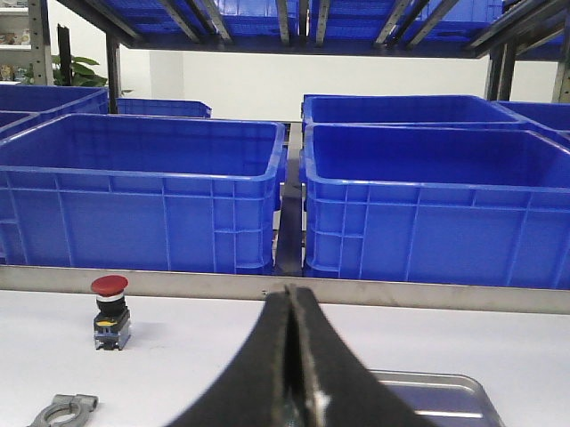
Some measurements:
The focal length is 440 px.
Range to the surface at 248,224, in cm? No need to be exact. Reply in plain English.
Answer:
From the lens, the surface at 248,224 is about 59 cm away.
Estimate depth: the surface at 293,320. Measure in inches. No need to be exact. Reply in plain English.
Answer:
From where the picture was taken, the surface at 293,320 is about 4 in away.
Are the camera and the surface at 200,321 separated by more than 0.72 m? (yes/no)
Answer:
no
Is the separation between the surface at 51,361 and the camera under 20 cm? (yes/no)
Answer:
no
